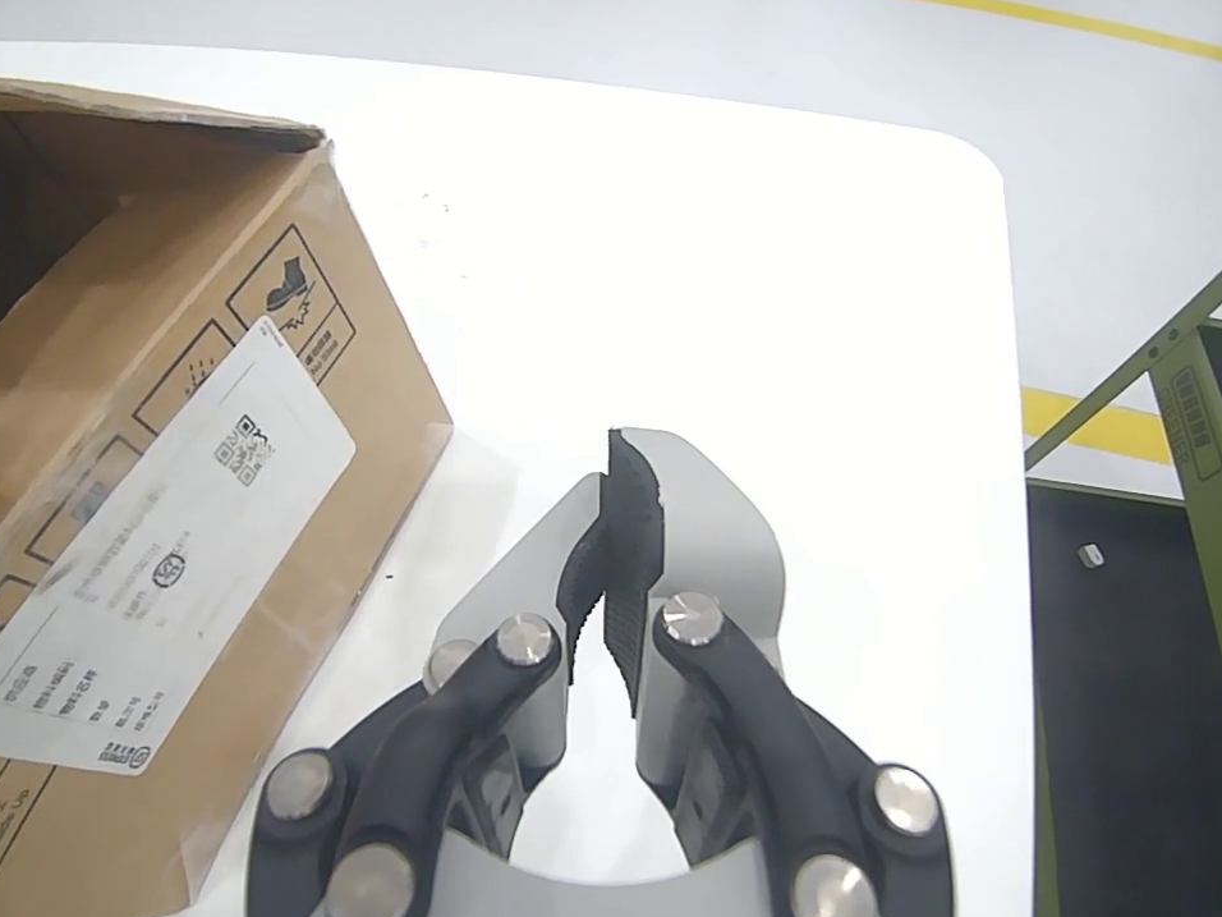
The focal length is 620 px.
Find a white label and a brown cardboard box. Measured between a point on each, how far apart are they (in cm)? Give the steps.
White label: pixel (102, 658), depth: about 16.1 cm
Brown cardboard box: pixel (79, 306), depth: about 15.8 cm
Difference across the image: about 9.5 cm
Depth difference = 16.1 - 15.8 = 0.3 cm
Straight-line distance = sqrt(difference across the image^2 + depth difference^2) = sqrt(9.5^2 + 0.3^2) = 9.5 cm
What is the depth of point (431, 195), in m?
0.406
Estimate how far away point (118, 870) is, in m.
0.184
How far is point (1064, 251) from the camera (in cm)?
121.1
